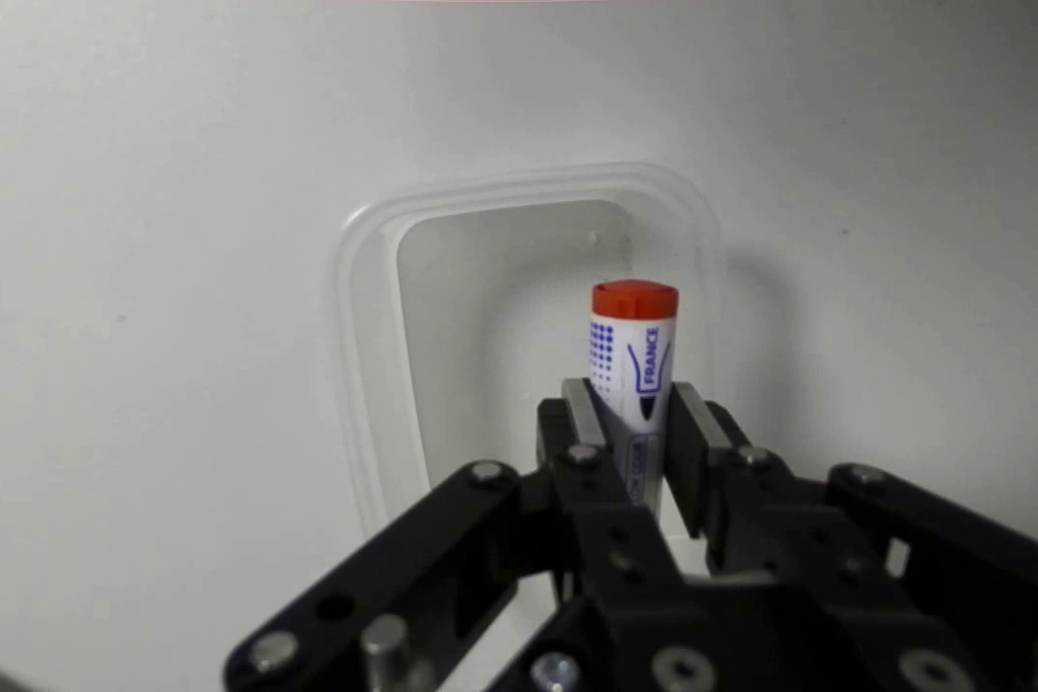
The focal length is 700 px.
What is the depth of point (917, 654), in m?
0.08
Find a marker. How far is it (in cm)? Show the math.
Position in the image: (635, 304)
Opposite edges: (595, 392), (667, 397)
Size in the image = sqrt((667 - 595)^2 + (397 - 392)^2) = 72 px
Real size ≈ 1.6 cm
Distance = focal length * real size / size in the image = 700 * 1.6 / 72 = 15.6 cm
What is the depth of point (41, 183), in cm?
22.6
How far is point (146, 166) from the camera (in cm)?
22.7
